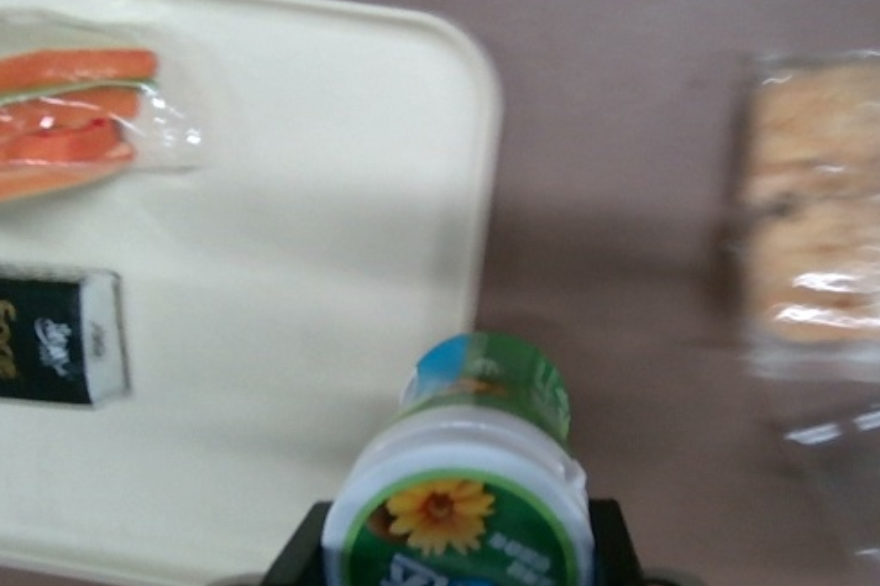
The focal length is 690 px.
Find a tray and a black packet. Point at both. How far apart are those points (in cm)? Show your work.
Tray: at (292, 218), depth ≈ 28.1 cm
Black packet: at (22, 336), depth ≈ 27.0 cm
Gap across the image ≈ 11.4 cm
Depth gap = 28.1 - 27.0 = 1.1 cm
Straight-line distance = sqrt(gap across the image^2 + depth gap^2) = sqrt(11.4^2 + 1.1^2) = 11.5 cm
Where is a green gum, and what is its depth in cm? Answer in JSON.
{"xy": [456, 560], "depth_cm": 13.0}
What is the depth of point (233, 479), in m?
0.312
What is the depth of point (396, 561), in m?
0.130
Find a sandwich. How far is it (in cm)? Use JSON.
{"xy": [42, 127], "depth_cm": 23.9}
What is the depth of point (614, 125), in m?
0.265
